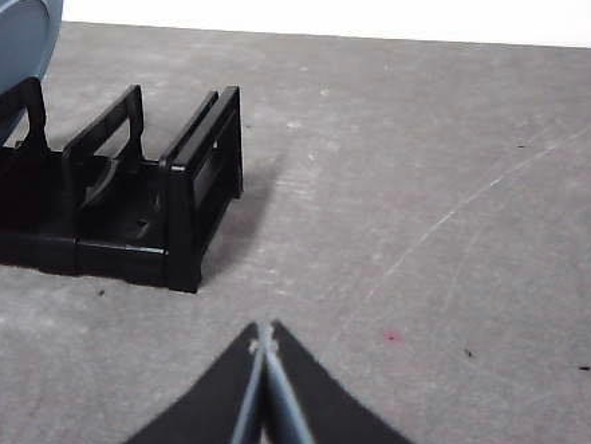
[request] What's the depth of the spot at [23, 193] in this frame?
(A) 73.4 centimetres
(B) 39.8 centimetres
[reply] B
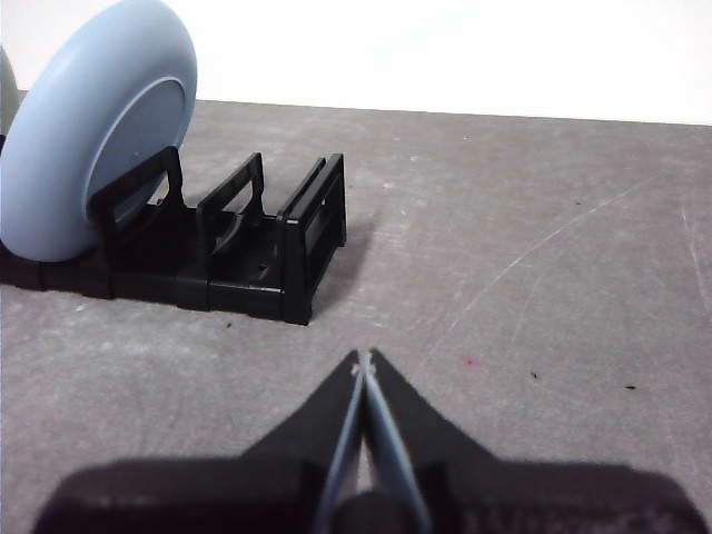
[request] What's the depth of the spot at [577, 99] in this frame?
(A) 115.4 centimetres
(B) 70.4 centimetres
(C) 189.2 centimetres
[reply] B
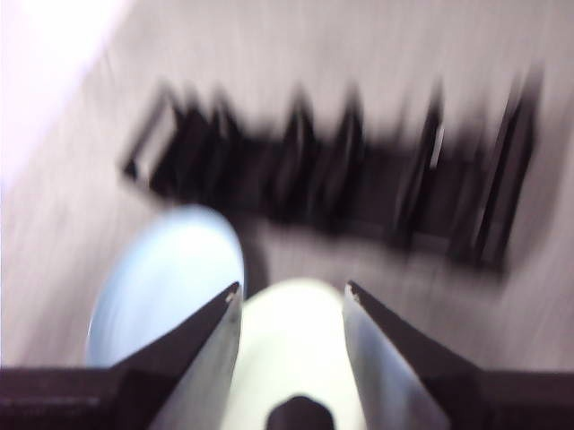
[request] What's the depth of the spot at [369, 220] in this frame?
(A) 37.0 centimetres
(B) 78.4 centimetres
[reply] A
